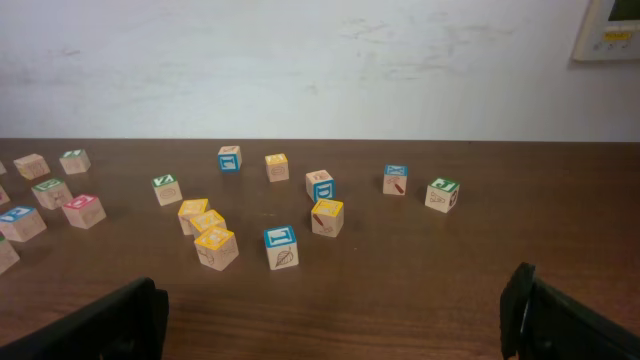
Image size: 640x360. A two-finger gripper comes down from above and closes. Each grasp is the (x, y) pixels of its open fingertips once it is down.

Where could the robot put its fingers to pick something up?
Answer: [[376, 183], [413, 186]]

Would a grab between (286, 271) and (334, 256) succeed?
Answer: No

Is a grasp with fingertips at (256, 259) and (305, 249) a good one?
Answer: Yes

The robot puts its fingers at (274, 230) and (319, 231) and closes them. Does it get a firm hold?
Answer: No

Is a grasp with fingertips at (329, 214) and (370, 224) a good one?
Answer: No

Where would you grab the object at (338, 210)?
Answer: [[308, 219], [349, 229]]

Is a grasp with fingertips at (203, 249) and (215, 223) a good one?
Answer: No

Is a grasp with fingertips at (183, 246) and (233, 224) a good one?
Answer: Yes

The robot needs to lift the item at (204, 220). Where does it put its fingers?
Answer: [[187, 245], [232, 227]]

